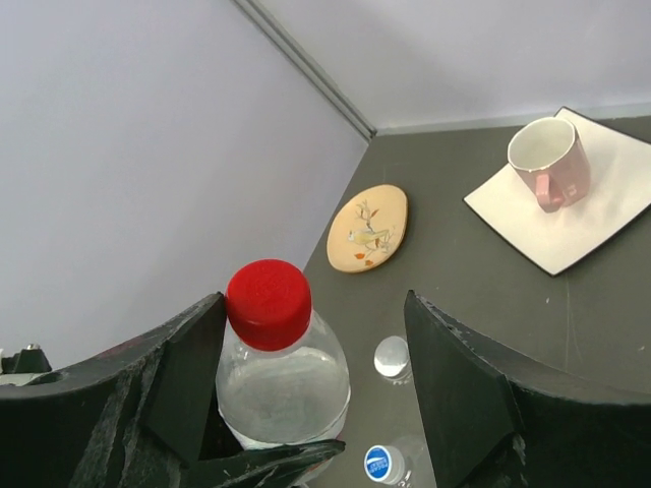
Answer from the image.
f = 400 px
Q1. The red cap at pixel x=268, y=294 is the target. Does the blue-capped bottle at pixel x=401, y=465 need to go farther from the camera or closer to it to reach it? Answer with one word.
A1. closer

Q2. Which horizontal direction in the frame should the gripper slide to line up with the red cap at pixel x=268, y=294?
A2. left

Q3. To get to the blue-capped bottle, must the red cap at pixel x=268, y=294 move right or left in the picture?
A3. right

